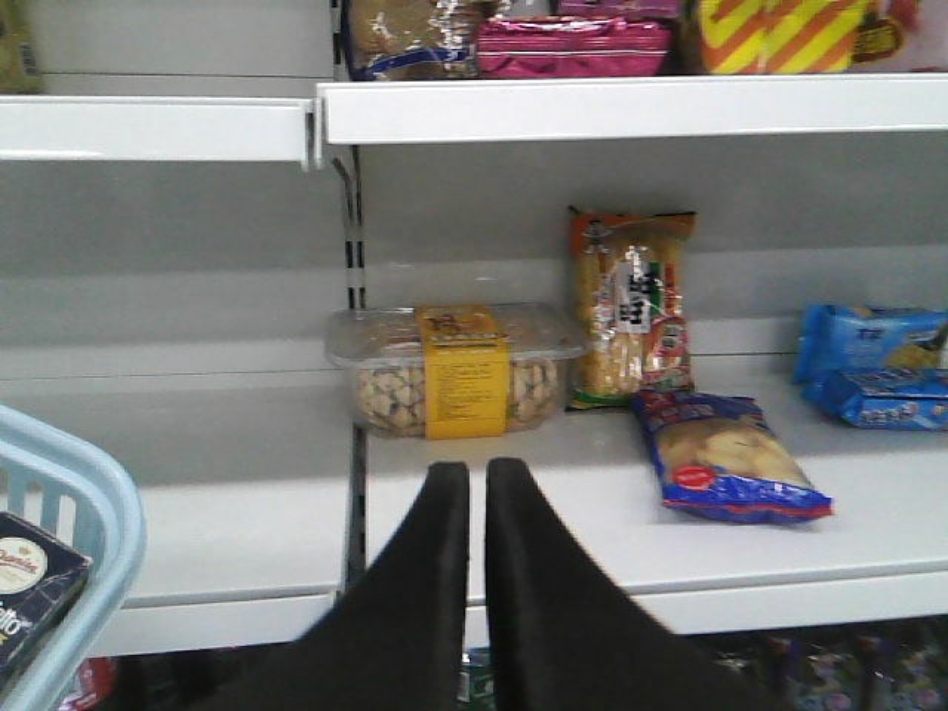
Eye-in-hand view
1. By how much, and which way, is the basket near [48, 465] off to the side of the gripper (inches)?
left: 7.3 inches
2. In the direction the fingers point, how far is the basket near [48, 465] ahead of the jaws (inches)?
7.1 inches
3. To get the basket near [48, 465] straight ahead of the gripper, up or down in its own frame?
down
